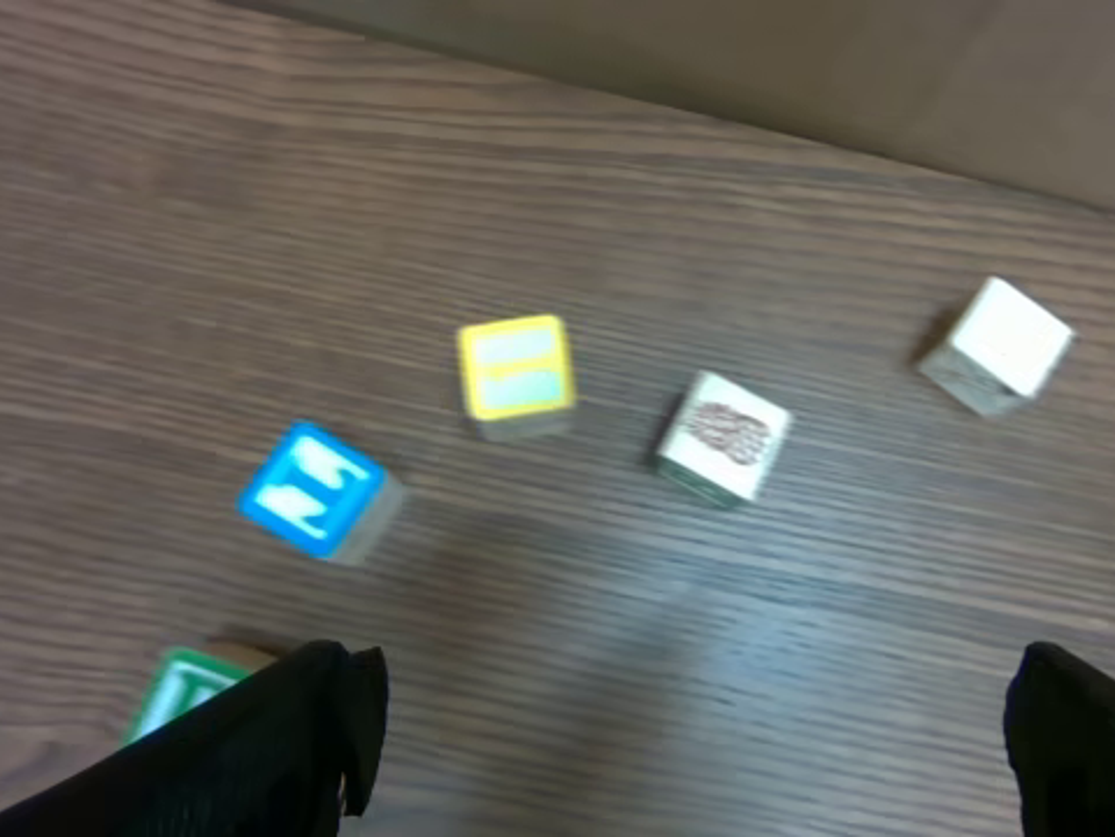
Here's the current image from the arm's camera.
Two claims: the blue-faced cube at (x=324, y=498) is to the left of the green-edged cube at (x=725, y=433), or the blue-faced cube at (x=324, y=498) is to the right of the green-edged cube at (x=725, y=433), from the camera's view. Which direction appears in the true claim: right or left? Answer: Left
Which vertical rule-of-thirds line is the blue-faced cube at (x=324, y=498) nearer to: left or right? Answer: Left
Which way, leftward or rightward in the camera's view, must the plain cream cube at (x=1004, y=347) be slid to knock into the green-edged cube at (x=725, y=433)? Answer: Leftward
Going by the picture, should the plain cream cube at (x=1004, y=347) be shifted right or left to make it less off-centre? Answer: Left
